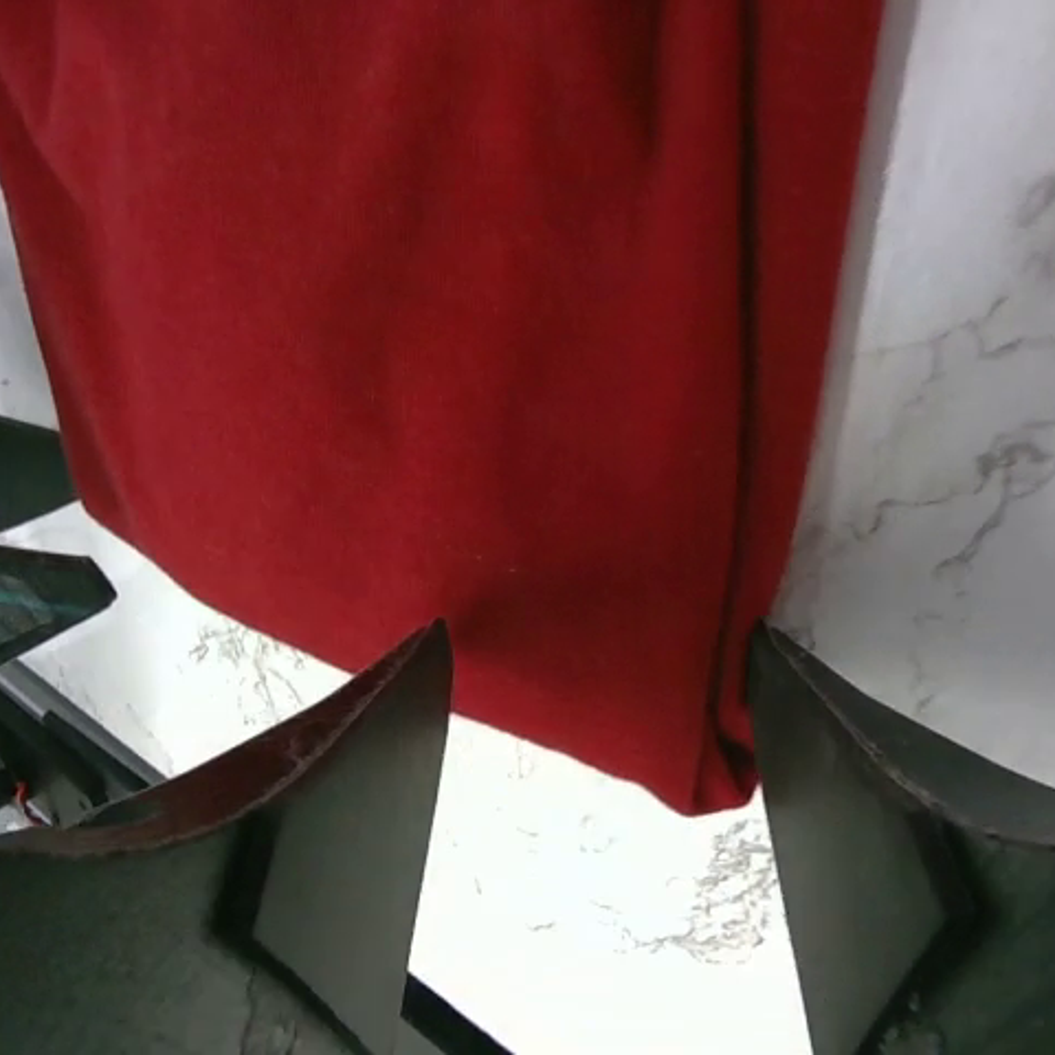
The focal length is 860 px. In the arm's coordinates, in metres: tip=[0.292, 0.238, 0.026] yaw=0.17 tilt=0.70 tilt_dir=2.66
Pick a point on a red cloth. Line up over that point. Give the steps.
Red cloth: at (429, 297)
Going straight down, the gripper lands at: (598, 649)
Offset right in the image ~ -0.030 m
Offset up in the image ~ 0.057 m
Image right, in the arm's axes = (cos(yaw), sin(yaw)) = (cos(0.17), sin(0.17)) = (0.986, 0.169)
Image up, in the arm's axes = (-sin(yaw), cos(yaw)) = (-0.169, 0.986)
Move = offset right * image right + offset up * image up = -0.030 * (0.986, 0.169) + 0.057 * (-0.169, 0.986) = (-0.039, 0.051) m
Target = tip + move = (0.292, 0.238) + (-0.039, 0.051) = (0.253, 0.289) m
Length of the move = sqrt((-0.039)**2 + 0.051**2) = 0.064 m
Lined up to begin with (within 0.02 m)? 0.064 >= 0.02, so no
